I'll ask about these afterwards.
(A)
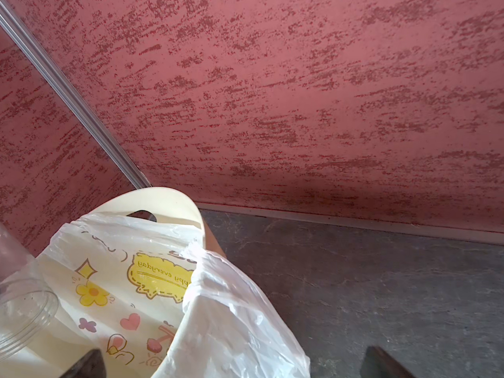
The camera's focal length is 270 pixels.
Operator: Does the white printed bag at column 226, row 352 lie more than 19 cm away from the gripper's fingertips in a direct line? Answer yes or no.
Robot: no
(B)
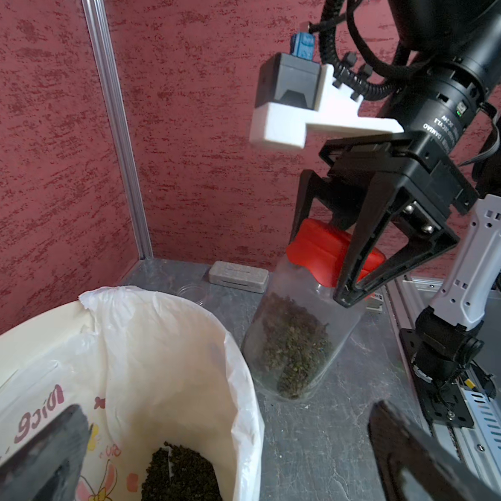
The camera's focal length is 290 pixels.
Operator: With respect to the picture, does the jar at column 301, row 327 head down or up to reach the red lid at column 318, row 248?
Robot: up
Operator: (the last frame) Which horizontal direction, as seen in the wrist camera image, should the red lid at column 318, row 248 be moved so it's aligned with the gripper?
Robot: left
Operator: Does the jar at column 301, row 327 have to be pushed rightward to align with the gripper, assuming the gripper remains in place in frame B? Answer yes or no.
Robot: no
